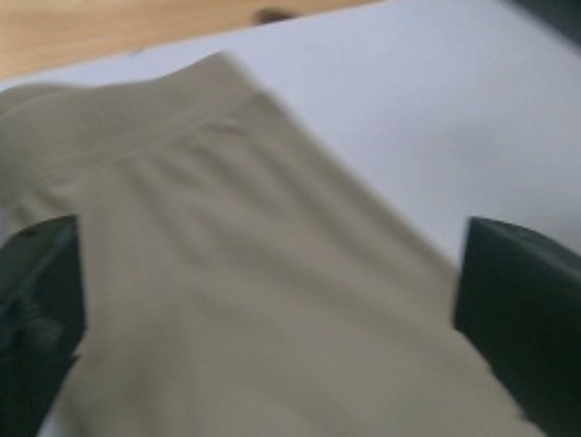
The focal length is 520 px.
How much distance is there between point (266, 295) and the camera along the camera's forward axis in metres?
0.19

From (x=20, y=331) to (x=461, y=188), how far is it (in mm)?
260

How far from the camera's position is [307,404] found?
0.17m

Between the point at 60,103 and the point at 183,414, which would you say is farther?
the point at 60,103

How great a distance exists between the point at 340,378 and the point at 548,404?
4.09 inches

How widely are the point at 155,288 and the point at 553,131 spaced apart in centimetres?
31.1

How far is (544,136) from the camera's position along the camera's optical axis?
36.5 centimetres

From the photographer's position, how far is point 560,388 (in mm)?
78

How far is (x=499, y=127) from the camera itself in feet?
1.16

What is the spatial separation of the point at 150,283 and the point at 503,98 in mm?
304

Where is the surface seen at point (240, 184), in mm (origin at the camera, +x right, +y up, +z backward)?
(-22, 15, -224)

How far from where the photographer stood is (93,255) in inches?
6.68

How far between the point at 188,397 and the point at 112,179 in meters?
0.09

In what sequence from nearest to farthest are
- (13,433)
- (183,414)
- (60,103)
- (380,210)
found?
(13,433) < (183,414) < (60,103) < (380,210)

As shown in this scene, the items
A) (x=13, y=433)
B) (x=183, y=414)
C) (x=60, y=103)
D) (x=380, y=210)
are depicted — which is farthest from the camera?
(x=380, y=210)

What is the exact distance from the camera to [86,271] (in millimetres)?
165

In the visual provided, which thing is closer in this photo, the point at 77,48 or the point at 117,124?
the point at 117,124

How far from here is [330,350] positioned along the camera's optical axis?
18.4 centimetres

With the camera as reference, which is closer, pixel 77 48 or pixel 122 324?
pixel 122 324

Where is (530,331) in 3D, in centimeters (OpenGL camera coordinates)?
(3.6, -1.7, -8.4)

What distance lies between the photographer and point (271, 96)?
27.3 cm

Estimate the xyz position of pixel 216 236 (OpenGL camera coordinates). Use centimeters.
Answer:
(-2.9, -0.7, -19.9)

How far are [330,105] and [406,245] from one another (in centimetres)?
9.9
